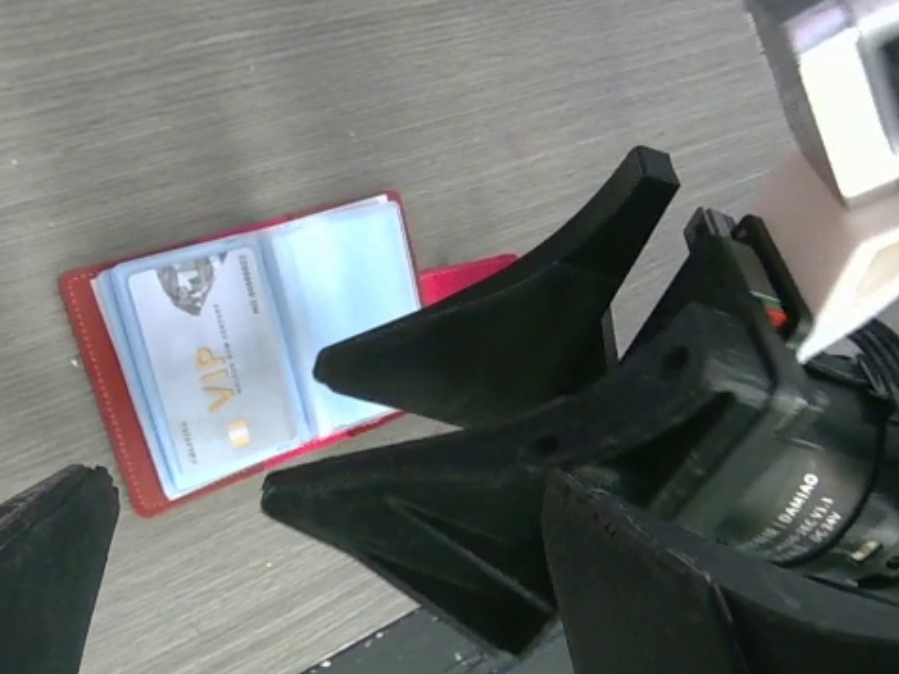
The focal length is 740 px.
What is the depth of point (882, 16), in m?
0.122
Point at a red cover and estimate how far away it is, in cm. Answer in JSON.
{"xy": [99, 352], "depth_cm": 29.2}
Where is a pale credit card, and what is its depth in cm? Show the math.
Position in the image: (216, 348)
Endpoints: (191, 260), (246, 466)
Span in the image = sqrt((246 - 191)^2 + (466 - 260)^2) = 213 px
Actual span ≈ 8.8 cm
Distance = focal length * actual span / span in the image = 740 * 8.8 / 213 = 30.6 cm
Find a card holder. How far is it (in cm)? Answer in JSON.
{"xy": [333, 295], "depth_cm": 33.0}
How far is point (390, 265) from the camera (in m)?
0.340
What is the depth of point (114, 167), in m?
0.292
